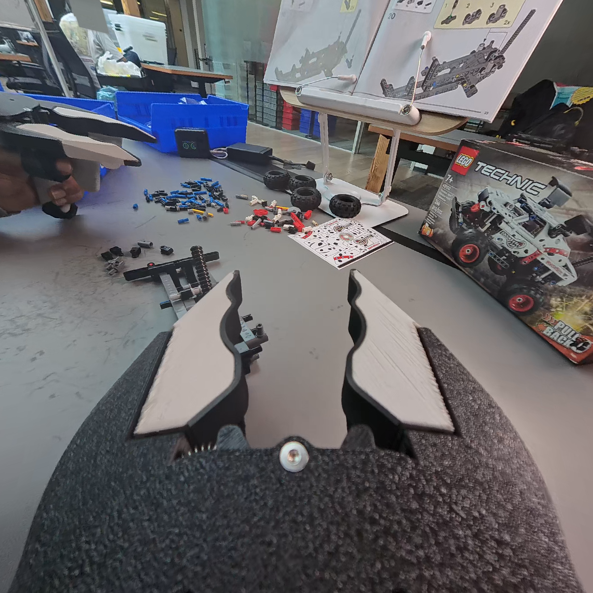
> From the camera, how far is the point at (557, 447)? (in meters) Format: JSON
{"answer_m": 0.184}
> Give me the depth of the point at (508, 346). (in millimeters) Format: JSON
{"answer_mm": 254}
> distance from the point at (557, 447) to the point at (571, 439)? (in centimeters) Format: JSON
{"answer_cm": 1.8}
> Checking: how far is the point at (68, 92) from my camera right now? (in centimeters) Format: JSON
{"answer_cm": 183.4}
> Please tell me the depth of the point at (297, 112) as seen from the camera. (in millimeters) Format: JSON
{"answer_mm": 4687}
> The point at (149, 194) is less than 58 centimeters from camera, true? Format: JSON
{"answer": true}
